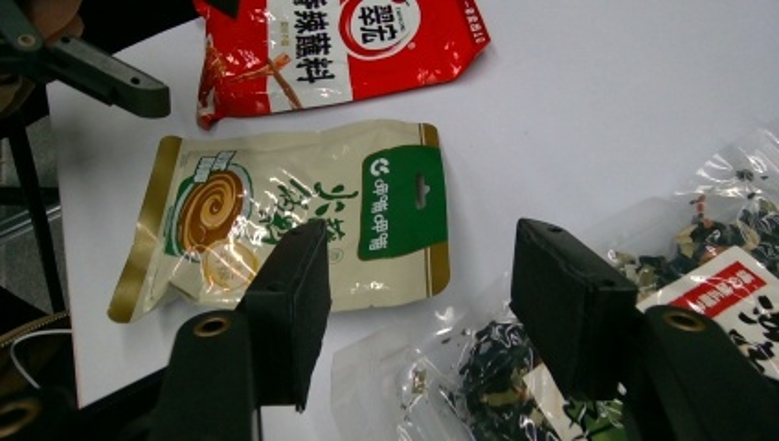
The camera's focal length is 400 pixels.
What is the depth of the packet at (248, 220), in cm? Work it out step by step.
Real span ≈ 17.5 cm
Edges: (137, 227), (445, 210)
Span in pixels = √((445 - 137)² + (227 - 210)²) = 308 px
Depth = focal length × real span / span in pixels = 400 × 17.5 / 308 = 22.7 cm
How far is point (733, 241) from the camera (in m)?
0.181
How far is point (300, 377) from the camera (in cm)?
7.4
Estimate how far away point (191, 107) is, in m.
0.296
